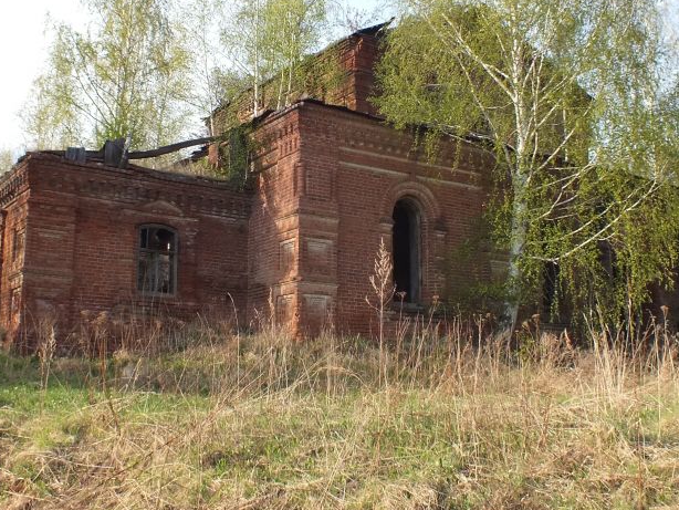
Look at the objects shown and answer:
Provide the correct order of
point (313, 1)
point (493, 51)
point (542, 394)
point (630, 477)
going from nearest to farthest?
point (630, 477)
point (542, 394)
point (493, 51)
point (313, 1)

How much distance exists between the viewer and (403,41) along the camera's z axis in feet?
54.1

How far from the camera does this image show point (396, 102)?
1627 cm

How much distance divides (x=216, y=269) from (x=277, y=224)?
5.64 ft

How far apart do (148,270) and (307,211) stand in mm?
3428

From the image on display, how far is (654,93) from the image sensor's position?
15.1m

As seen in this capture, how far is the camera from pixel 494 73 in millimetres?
16571

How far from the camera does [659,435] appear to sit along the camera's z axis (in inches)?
276

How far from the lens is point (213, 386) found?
988 centimetres

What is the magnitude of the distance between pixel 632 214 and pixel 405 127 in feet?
15.4

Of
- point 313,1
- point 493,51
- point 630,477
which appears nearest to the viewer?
point 630,477

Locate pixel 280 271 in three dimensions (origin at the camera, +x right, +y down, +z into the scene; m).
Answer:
(-1.12, 0.31, 16.29)

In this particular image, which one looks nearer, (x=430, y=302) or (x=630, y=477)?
(x=630, y=477)

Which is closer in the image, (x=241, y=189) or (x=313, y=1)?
(x=241, y=189)

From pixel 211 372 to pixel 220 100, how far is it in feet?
48.7

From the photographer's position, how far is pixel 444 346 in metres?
14.9

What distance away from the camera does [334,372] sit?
11065 mm

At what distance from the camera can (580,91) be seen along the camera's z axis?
15.8m

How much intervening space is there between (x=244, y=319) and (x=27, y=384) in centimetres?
645

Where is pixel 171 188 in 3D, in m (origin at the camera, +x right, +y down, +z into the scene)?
(-3.34, -1.33, 17.02)

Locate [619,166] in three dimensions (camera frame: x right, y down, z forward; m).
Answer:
(4.93, -1.56, 14.90)

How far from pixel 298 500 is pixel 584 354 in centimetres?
834
